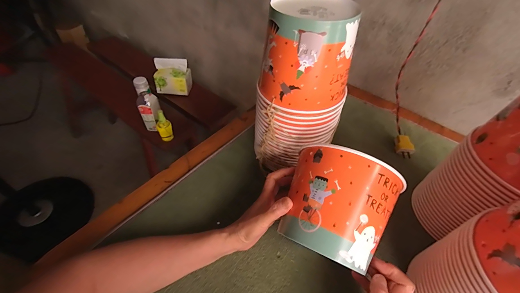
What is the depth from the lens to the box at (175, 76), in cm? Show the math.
Opposite edges: (153, 76), (192, 76)
Actual size parallel to the image plane ≈ 16.1 cm
Size in pixels = 192 - 153 = 39 px
Focal length ≈ 240 px
Depth = focal length * actual size / size in pixels = 240 * 16.1 / 39 = 99.1 cm
